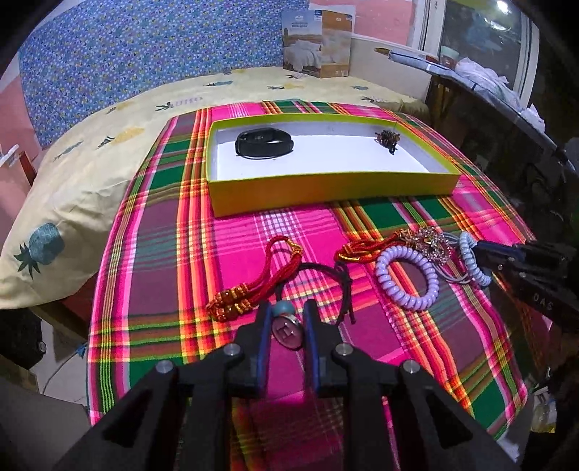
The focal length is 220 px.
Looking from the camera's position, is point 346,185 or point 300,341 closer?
point 300,341

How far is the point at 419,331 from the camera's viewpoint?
0.12m

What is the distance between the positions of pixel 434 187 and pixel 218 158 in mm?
247

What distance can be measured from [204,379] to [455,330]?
0.16 m

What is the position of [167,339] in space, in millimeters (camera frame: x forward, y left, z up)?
(109, 70, -53)

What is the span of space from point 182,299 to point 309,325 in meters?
0.08

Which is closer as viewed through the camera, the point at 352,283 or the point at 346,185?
the point at 352,283

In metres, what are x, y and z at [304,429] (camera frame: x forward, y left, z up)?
(0.084, -0.009, -0.091)

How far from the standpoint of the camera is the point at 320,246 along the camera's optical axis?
0.521 ft

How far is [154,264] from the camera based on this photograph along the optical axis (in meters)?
0.14

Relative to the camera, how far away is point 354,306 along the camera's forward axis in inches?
5.15

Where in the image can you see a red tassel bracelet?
[253, 286]

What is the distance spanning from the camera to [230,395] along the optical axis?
6.1 cm

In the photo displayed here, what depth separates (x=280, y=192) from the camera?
0.17 meters

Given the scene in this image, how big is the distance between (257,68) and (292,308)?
162.9 cm

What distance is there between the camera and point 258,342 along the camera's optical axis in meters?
0.08

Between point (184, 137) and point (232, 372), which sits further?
point (184, 137)

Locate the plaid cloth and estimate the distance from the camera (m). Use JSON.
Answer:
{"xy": [224, 261], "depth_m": 0.146}

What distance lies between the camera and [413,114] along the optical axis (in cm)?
83.6

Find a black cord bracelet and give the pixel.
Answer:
(325, 286)
